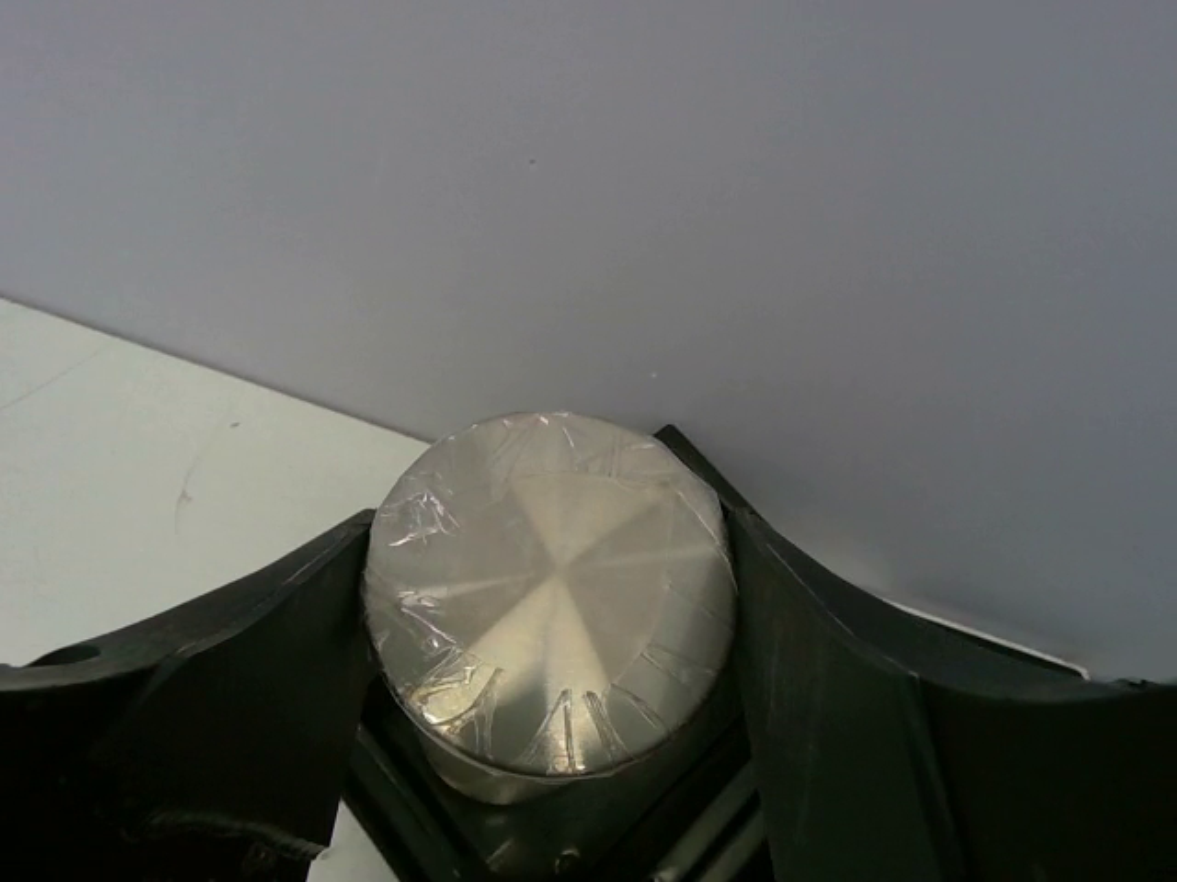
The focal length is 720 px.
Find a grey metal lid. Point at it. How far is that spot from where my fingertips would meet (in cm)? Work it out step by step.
Where the fingertips would meet: at (558, 532), depth: about 14.9 cm
Grey metal lid: at (548, 588), depth: about 12.3 cm
Forward = object depth - fingertip depth = 12.3 - 14.9 = -2.6 cm
Right of the fingertips: about -0.1 cm
Down from the fingertips: about 0.7 cm
Straight-line distance = sqrt(forward^2 + right^2 + down^2) = sqrt((-2.6)^2 + (-0.1)^2 + 0.7^2) = 2.7 cm
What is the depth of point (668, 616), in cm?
12.4
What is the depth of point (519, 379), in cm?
30.2
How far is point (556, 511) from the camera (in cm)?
13.0
